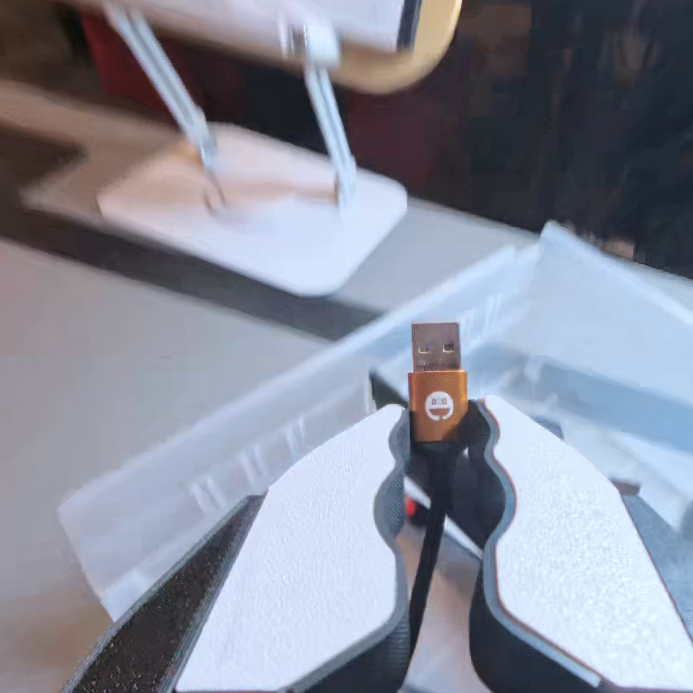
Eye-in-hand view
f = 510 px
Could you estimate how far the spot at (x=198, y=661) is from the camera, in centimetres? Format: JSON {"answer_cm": 6.4}
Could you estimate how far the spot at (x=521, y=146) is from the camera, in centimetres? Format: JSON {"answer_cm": 203.9}
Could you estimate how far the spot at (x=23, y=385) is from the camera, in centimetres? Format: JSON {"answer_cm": 37.2}
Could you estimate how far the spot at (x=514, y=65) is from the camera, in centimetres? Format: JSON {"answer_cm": 243.5}
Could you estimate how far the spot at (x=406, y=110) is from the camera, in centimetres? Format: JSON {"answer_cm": 171.7}
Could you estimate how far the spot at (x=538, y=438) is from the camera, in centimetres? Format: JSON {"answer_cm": 10.2}
